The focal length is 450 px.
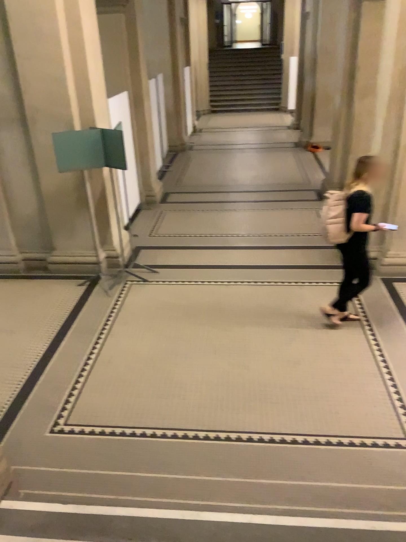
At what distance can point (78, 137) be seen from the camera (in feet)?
15.7

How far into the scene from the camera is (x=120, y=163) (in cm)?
488

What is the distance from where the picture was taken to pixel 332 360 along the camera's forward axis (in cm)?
402

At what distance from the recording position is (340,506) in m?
2.76

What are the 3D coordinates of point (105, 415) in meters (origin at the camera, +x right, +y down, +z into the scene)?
(-0.75, 1.17, 3.52)

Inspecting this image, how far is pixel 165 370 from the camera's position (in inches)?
157

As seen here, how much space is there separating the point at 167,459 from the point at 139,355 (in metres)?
1.23

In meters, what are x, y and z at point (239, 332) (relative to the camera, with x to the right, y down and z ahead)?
(0.37, 0.67, 4.48)

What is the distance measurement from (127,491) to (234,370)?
55.5 inches

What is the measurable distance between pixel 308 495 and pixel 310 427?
1.82 ft

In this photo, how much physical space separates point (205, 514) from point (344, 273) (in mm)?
2567

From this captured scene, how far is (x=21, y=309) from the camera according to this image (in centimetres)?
494

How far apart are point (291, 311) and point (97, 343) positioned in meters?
2.02

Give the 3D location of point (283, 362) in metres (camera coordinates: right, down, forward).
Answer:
(0.73, 0.86, 4.02)

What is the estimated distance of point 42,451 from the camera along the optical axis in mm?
3221

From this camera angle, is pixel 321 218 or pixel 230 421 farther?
pixel 321 218

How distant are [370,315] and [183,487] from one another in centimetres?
271

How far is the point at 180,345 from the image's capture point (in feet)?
14.2

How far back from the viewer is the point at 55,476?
3.02 meters

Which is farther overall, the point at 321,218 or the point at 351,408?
the point at 321,218
